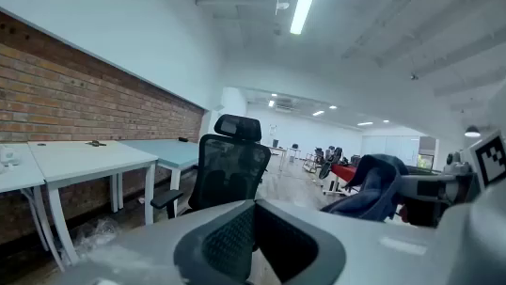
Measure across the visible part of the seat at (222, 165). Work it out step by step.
True size ≈ 44.4 cm
Edge pixels: (199, 161), (262, 173)
Size in the image = sqrt((262 - 199)^2 + (173 - 161)^2) = 64 px
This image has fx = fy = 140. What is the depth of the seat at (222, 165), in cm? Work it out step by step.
Depth = focal length * true size / size in the image = 140 * 44.4 / 64 = 97.1 cm
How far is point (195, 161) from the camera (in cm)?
127.2
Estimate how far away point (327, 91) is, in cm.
292.3
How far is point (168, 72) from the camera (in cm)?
154.4
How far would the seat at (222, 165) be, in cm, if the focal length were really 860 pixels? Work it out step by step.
Depth = focal length * true size / size in the image = 860 * 44.4 / 64 = 596.6 cm
